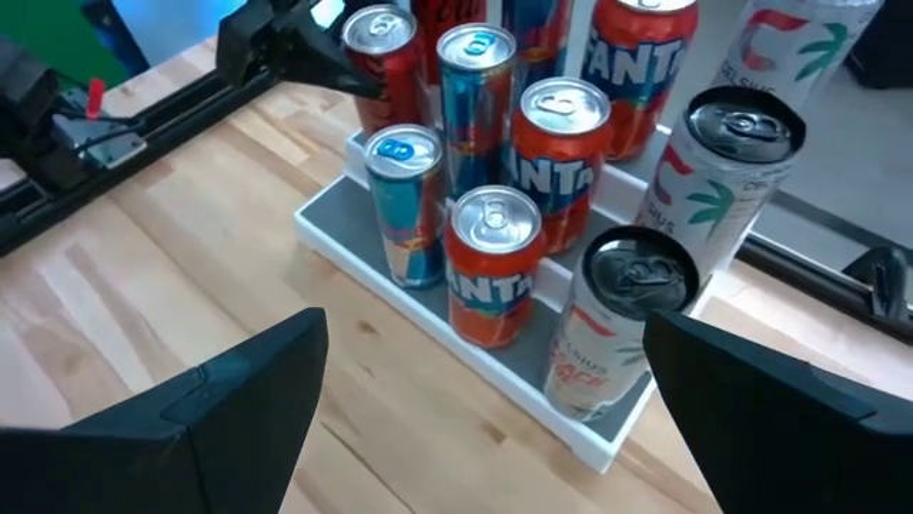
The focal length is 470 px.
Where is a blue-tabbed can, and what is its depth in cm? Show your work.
Location: (404, 154)
Opposite edges: (376, 212), (444, 200)
Apparent size = sqrt((444 - 376)**2 + (212 - 200)**2) = 69 px
Real size ~ 4.8 cm
Distance from the camera = focal length * real size / apparent size = 470 * 4.8 / 69 = 32.7 cm
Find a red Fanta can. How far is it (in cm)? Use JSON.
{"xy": [642, 30], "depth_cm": 27.8}
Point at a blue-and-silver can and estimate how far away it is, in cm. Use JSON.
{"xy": [477, 47], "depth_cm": 30.5}
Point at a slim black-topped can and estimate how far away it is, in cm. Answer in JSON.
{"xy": [635, 273], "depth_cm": 22.0}
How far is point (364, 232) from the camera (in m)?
0.438
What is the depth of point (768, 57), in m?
0.248
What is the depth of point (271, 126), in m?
0.590
